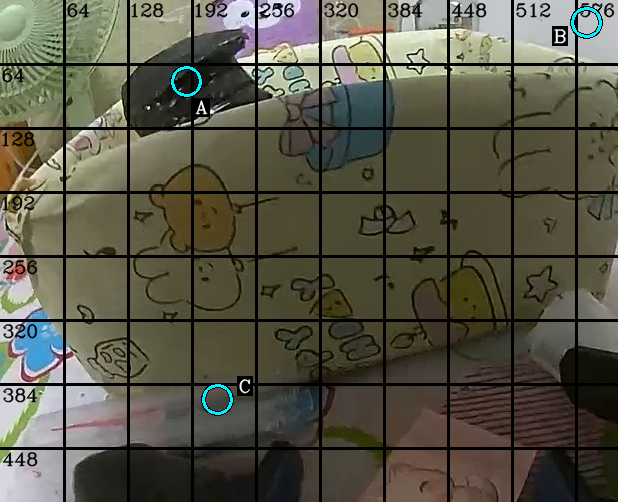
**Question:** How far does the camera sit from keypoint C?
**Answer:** approx. 0.129 meters

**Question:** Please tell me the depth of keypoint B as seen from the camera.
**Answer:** approx. 0.578 meters

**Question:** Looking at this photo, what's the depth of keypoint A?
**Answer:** approx. 0.155 meters

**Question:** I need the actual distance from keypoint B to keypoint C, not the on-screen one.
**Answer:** approx. 0.784 meters

